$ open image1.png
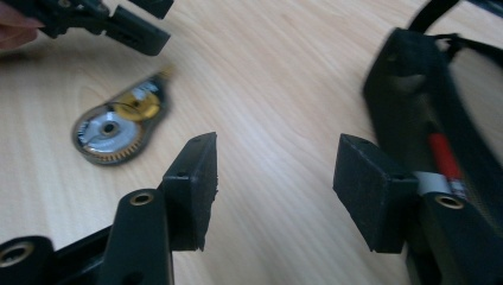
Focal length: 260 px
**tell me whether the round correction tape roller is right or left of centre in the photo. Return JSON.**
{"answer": "left"}

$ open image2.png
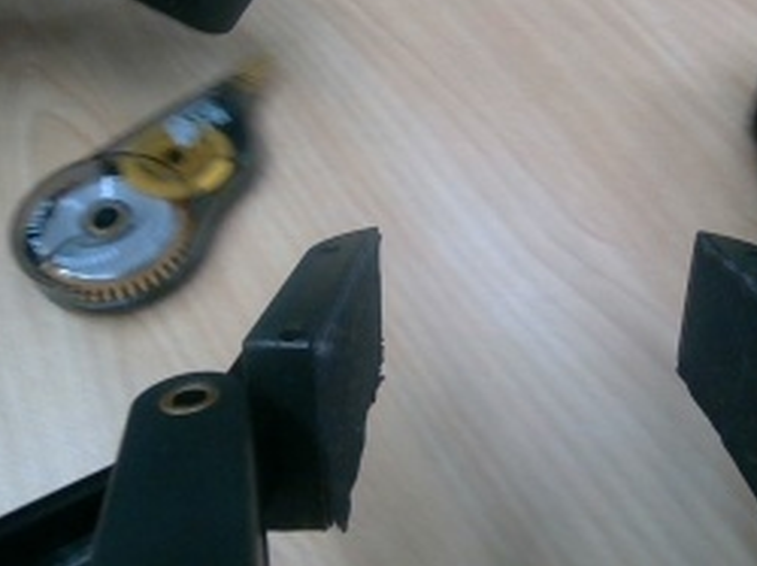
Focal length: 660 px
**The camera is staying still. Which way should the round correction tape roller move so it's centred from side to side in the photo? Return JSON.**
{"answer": "right"}

